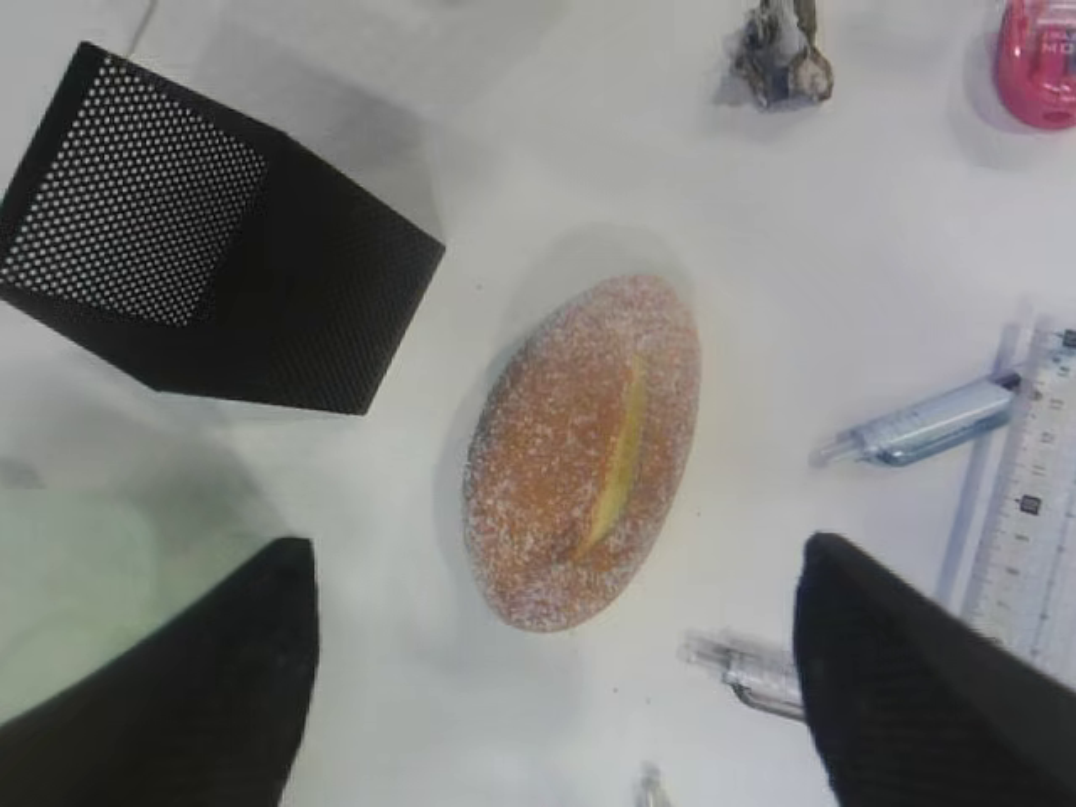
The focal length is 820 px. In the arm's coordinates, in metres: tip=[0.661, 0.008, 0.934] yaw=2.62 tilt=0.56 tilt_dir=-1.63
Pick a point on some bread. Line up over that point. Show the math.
Bread: at (580, 456)
Going straight down, the gripper lands at: (661, 539)
Error right in the image ≈ -0.019 m
Error up in the image ≈ 0.023 m
Image right, in the arm's axes = (cos(yaw), sin(yaw)) = (cos(2.62), sin(2.62)) = (-0.867, 0.498)
Image up, in the arm's axes = (-sin(yaw), cos(yaw)) = (-0.498, -0.867)
Move = error right * image right + error up * image up = -0.019 * (-0.867, 0.498) + 0.023 * (-0.498, -0.867) = (0.005, -0.029) m
Goal = tip + move = (0.661, 0.008) + (0.005, -0.029) = (0.666, -0.021) m
Distance to move = sqrt(0.005^2 + (-0.029)^2) = 0.029 m
Lined up before moving (within 0.02 m)? 0.029 >= 0.02, so no
